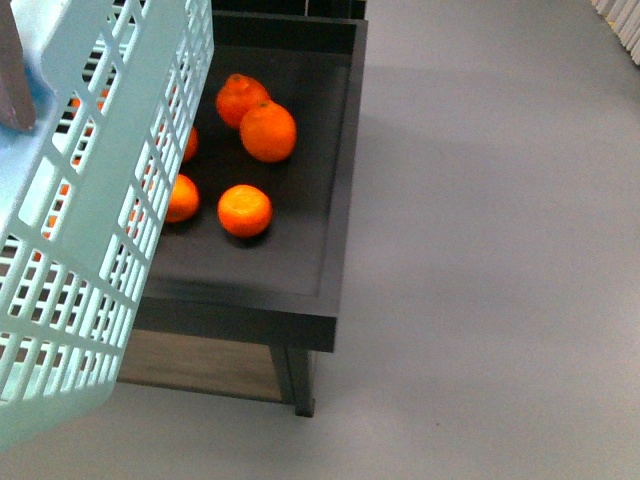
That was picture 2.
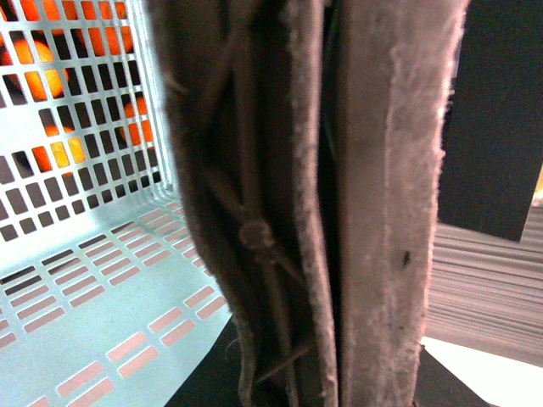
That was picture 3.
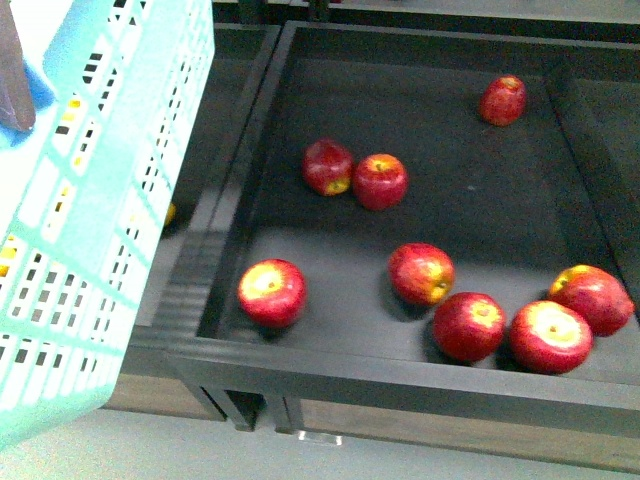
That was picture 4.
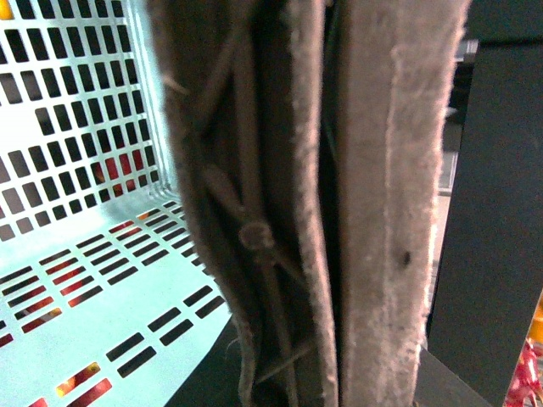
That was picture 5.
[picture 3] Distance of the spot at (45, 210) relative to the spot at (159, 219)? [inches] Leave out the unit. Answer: 4
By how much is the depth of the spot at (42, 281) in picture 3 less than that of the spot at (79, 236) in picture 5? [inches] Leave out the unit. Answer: 2
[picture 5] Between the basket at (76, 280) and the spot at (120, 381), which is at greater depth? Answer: basket at (76, 280)
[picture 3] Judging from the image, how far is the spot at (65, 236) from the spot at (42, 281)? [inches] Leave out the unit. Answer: 2
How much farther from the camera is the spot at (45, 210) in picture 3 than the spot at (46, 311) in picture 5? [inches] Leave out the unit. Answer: 2
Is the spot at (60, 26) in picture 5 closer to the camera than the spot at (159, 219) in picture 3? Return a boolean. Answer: true
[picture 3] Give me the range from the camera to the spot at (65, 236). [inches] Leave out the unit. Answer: 12
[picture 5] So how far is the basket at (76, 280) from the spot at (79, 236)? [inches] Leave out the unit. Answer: 3
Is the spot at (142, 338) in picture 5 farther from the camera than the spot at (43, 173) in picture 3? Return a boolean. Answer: false
